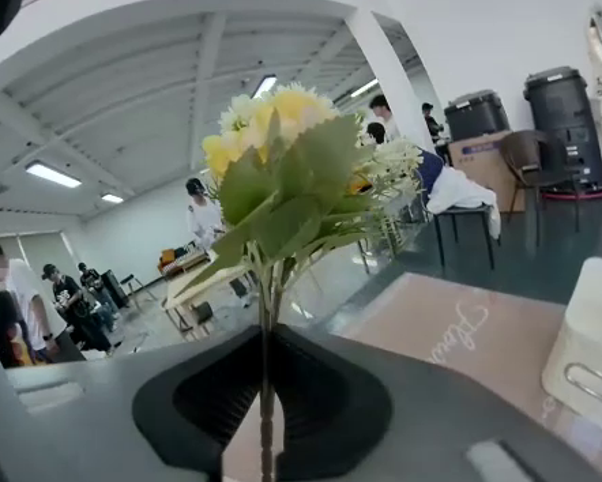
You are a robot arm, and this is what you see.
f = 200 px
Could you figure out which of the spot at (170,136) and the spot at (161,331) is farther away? the spot at (170,136)
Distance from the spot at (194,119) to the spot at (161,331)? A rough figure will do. approx. 3.5 meters
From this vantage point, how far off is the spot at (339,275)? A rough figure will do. approx. 2.3 meters
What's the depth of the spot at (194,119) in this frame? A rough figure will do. approx. 2.8 meters
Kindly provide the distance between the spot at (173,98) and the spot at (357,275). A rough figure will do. approx. 3.3 meters
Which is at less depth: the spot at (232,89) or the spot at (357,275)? the spot at (357,275)
